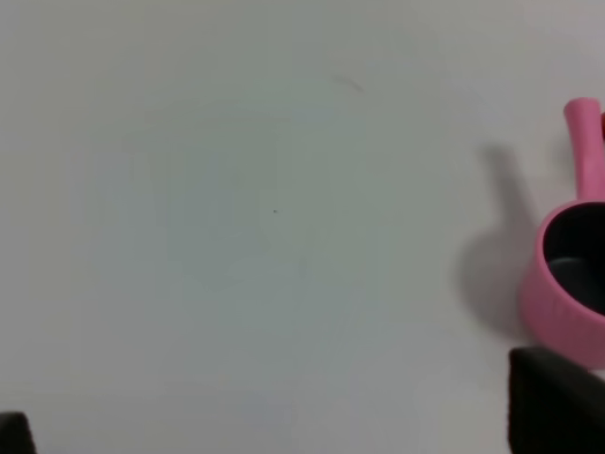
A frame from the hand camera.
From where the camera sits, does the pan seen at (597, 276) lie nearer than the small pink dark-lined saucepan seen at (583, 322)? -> no
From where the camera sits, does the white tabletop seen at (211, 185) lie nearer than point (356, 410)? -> no
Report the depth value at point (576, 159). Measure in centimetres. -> Its depth is about 48.5 cm.
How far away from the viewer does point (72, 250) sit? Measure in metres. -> Around 0.472 m.
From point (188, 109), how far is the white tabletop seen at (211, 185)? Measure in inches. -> Around 3.4 in.
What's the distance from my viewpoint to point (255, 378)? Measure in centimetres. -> I'd estimate 41.7 cm.
